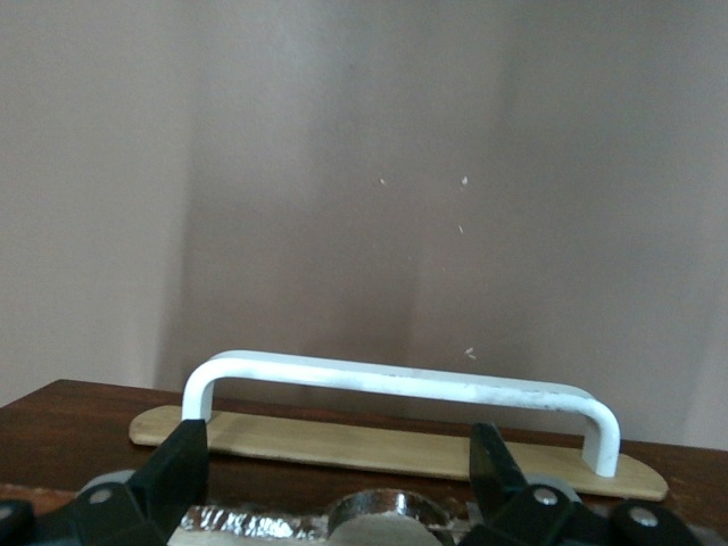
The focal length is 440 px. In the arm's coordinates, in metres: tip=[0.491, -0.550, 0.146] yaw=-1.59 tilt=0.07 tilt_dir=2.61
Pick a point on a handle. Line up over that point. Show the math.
Handle: at (243, 364)
Going straight down, the gripper lands at: (360, 333)
Gap right in the picture ≈ -0.040 m
Gap up in the picture ≈ 0.026 m (measured in the arm's xy plane; from this camera angle, the point appears below the landing spot)
Picture right, in the arm's axes = (cos(yaw), sin(yaw)) = (cos(-1.59), sin(-1.59)) = (-0.019, -1.000)
Picture up, in the arm's axes = (-sin(yaw), cos(yaw)) = (1.000, -0.019)
Move = gap right · picture right + gap up · picture up = -0.040 · (-0.019, -1.000) + 0.026 · (1.000, -0.019) = (0.027, 0.040) m
New position = tip + move = (0.491, -0.550) + (0.027, 0.040) = (0.518, -0.510) m
Length of the move = √(0.027² + 0.040²) = 0.048 m
Lined up already (within 0.02 m)? 0.048 ≥ 0.02, so no
